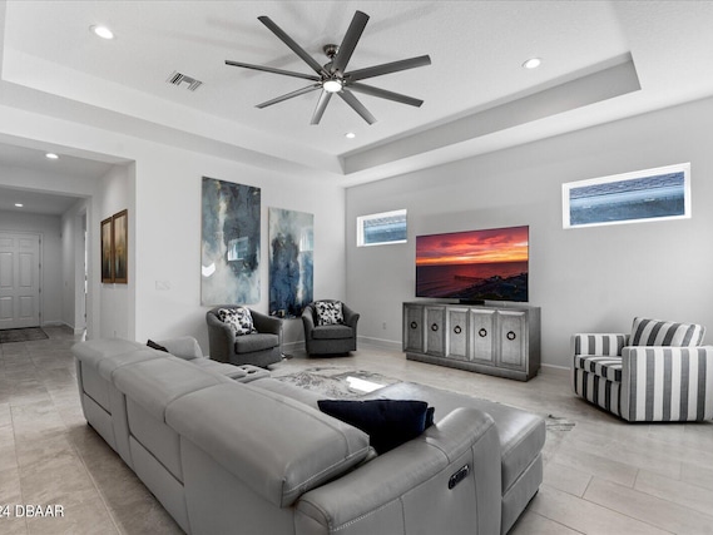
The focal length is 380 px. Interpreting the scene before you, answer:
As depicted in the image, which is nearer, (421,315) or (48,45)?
(48,45)

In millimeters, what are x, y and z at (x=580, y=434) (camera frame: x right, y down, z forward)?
(1717, 1272, 2841)

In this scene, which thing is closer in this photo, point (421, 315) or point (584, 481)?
point (584, 481)

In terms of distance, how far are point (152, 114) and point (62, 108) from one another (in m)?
0.78

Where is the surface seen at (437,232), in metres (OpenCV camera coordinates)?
(1.25, -0.53, 5.71)

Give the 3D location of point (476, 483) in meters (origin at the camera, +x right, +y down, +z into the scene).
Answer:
(0.44, 0.79, 1.37)

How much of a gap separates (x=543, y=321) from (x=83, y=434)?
4753 mm

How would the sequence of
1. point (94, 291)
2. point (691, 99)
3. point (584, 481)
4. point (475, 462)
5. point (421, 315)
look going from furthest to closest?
point (94, 291), point (421, 315), point (691, 99), point (584, 481), point (475, 462)

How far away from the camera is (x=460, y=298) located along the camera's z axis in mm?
5132

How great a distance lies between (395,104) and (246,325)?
3355 mm

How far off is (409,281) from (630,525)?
4.41 metres

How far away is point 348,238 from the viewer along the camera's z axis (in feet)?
23.2

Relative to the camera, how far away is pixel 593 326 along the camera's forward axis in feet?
13.9

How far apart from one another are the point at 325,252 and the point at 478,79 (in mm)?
3818

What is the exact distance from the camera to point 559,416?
10.4ft

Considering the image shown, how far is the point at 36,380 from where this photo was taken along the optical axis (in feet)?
14.5

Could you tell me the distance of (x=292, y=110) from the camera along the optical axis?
4.52 meters

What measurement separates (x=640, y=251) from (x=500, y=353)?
1848mm

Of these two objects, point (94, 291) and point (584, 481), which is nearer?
point (584, 481)

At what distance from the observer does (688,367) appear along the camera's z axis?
2926 millimetres

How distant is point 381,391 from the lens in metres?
2.42

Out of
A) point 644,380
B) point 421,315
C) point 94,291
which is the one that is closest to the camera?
point 644,380

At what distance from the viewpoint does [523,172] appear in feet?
15.8
